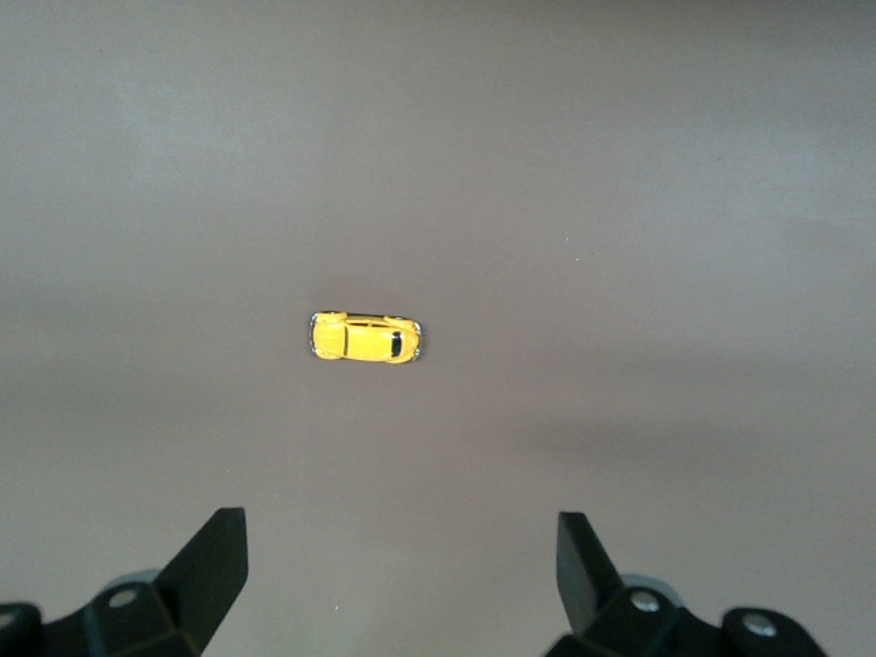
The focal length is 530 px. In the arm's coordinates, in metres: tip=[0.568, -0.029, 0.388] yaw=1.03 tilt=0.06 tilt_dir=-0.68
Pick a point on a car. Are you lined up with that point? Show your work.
Car: pixel (351, 336)
Going straight down, the gripper lands at: (430, 323)
Gap right in the picture ≈ -0.076 m
Gap up in the picture ≈ -0.006 m
Picture right, in the arm's axes = (cos(yaw), sin(yaw)) = (cos(1.03), sin(1.03)) = (0.515, 0.857)
Picture up, in the arm's axes = (-sin(yaw), cos(yaw)) = (-0.857, 0.515)
Move = gap right · picture right + gap up · picture up = -0.076 · (0.515, 0.857) + (-0.006) · (-0.857, 0.515) = (-0.034, -0.068) m
New position = tip + move = (0.568, -0.029) + (-0.034, -0.068) = (0.534, -0.097) m
Length of the move = √((-0.034)² + (-0.068)²) = 0.076 m
Lined up (within 0.02 m)? 0.076 ≥ 0.02, so no
